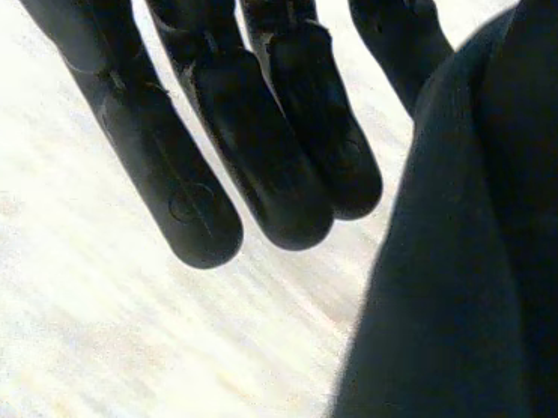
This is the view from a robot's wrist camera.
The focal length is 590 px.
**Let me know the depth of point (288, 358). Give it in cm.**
I'd say 59.2 cm.

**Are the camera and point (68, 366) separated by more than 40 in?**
no

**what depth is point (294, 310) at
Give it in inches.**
Its depth is about 23.7 in.

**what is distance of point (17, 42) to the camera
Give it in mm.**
Roughly 597 mm from the viewpoint.

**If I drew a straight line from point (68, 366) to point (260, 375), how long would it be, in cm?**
Straight line: 17.6 cm.

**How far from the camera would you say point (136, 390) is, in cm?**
It's about 56.2 cm away.

